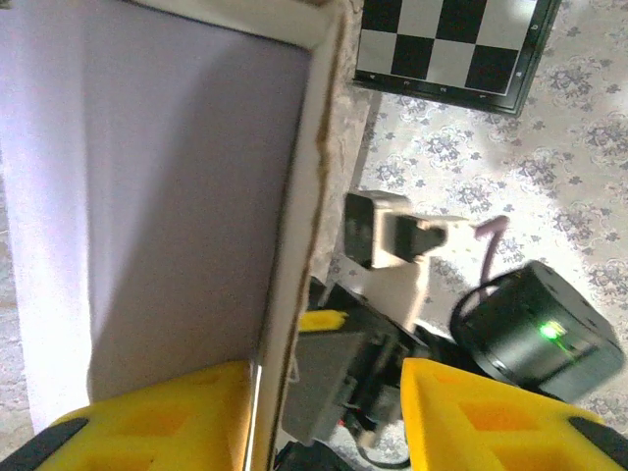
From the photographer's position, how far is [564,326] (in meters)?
0.20

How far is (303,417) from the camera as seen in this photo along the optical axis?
172 millimetres

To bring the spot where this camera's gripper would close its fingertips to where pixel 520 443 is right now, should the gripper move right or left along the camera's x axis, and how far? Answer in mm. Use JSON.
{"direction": "right", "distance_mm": 29}

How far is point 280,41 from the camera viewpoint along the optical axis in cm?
6.6

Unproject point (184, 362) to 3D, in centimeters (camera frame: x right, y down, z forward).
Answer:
(-2.7, 2.6, 7.9)

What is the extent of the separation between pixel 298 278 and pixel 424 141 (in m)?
0.55

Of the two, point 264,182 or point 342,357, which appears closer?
point 264,182

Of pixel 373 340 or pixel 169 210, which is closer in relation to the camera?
pixel 169 210

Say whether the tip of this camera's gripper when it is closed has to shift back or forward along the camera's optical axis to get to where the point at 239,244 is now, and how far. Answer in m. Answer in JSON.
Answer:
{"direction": "back", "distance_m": 0.017}

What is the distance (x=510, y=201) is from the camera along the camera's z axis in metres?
0.54

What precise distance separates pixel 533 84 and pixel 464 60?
0.626 ft

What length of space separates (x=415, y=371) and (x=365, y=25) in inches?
16.30

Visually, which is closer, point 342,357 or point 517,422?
point 517,422

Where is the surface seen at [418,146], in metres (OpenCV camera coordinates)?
(0.151, -0.135, 0.581)

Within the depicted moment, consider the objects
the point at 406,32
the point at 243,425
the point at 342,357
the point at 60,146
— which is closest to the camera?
the point at 60,146

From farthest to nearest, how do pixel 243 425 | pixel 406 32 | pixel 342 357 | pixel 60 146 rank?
pixel 406 32
pixel 342 357
pixel 243 425
pixel 60 146

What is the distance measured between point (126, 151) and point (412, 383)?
0.07 m

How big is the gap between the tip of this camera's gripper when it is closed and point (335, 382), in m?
0.09

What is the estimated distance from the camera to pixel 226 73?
0.214ft

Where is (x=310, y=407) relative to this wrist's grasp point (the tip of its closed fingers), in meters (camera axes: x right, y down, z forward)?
(-0.005, 0.042, 0.079)

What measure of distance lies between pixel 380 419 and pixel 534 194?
1.500 feet

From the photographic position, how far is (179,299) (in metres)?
0.07

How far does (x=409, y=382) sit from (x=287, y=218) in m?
0.04

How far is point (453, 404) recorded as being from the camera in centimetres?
6.7

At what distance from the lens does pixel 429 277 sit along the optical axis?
0.61 metres

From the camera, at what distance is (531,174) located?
523mm

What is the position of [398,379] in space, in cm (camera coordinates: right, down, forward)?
(3.9, 7.0, 18.6)
